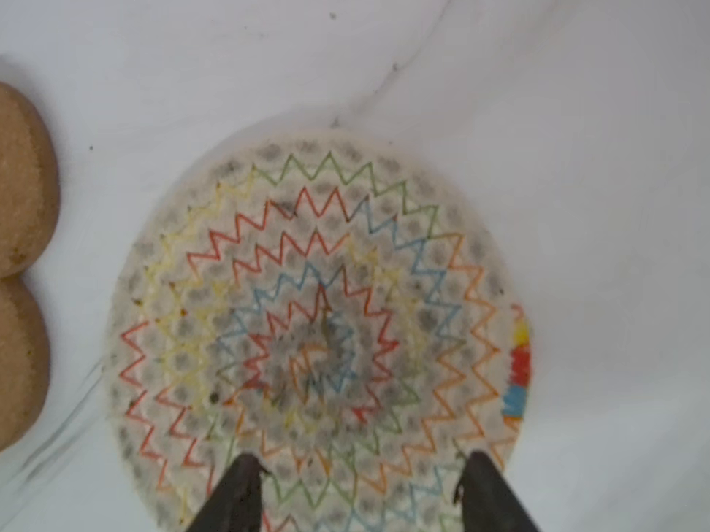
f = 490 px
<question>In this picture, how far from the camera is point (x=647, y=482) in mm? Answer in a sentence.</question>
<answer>The image puts point (x=647, y=482) at a depth of 123 millimeters.</answer>
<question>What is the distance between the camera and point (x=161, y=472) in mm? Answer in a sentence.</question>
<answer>Looking through the camera, point (x=161, y=472) is about 133 millimeters away.</answer>
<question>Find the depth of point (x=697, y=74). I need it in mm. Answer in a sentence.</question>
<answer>Seen from the camera, point (x=697, y=74) lies at a depth of 112 millimeters.</answer>
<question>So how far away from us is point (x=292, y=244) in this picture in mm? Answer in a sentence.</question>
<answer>The distance from the camera to point (x=292, y=244) is 120 millimeters.</answer>
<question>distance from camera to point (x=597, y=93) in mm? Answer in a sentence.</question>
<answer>Along the camera's viewing axis, point (x=597, y=93) is 115 millimeters out.</answer>
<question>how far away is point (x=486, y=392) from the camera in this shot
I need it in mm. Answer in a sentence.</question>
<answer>The depth of point (x=486, y=392) is 119 millimeters.</answer>
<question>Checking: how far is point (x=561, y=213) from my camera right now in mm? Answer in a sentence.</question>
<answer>Point (x=561, y=213) appears at a camera distance of 118 millimeters.</answer>
